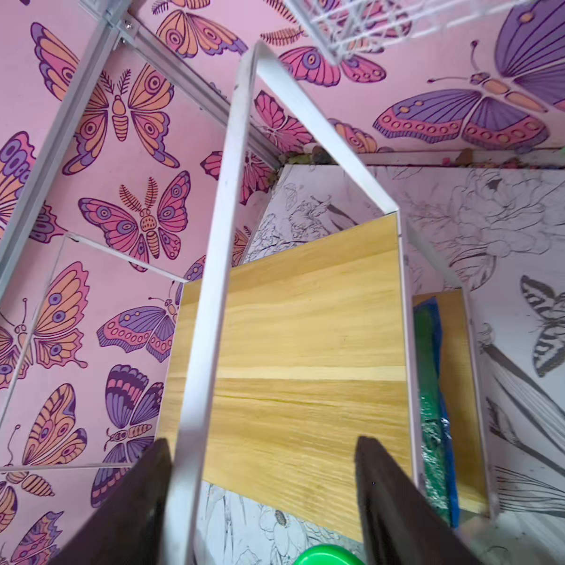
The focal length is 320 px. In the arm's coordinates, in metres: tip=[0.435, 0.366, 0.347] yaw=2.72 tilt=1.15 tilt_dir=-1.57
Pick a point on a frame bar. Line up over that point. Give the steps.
Frame bar: at (208, 391)
Spot straight below the gripper: (501, 472)
Error right in the picture: about -0.007 m
Error up in the picture: about 0.016 m
Picture right, in the arm's axes = (cos(yaw), sin(yaw)) = (cos(2.72), sin(2.72)) = (-0.912, 0.409)
Picture up, in the arm's axes = (-sin(yaw), cos(yaw)) = (-0.409, -0.912)
Move = error right * picture right + error up * picture up = -0.007 * (-0.912, 0.409) + 0.016 * (-0.409, -0.912) = (0.000, -0.017) m
New position = tip + move = (0.435, 0.366) + (0.000, -0.017) = (0.435, 0.349) m
Distance to move = sqrt(0.000^2 + (-0.017)^2) = 0.017 m
Lined up to begin with (within 0.02 m)? 0.017 < 0.02, so yes
